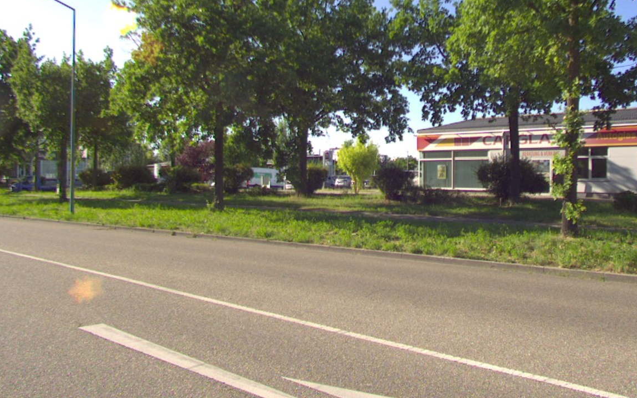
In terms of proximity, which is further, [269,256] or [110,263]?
[269,256]

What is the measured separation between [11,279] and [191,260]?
10.5 ft

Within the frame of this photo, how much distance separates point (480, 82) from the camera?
60.8ft

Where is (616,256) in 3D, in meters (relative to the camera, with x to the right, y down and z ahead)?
(5.33, 1.01, 9.68)

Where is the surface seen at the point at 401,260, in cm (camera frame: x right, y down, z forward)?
(175, 125, 1156)

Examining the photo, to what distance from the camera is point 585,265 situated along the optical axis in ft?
31.5

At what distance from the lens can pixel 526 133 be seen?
104ft

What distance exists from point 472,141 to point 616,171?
8567 millimetres

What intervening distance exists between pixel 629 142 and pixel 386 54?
13.5m

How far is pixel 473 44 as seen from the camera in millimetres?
12527

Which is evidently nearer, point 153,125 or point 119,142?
point 153,125

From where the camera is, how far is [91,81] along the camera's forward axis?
27855 mm

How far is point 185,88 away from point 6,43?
2544 cm

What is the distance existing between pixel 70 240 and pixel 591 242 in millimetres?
12866

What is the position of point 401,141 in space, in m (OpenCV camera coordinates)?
(4.56, -3.06, 29.97)

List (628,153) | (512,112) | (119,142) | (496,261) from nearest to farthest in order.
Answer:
(496,261), (512,112), (628,153), (119,142)

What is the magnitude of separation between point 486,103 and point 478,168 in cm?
279

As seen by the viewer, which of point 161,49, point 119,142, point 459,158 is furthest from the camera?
point 119,142

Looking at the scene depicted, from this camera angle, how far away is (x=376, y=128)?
26435 millimetres

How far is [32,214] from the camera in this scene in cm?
2446

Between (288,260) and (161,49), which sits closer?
(288,260)

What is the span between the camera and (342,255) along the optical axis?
12301 mm

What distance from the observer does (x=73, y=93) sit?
2709cm
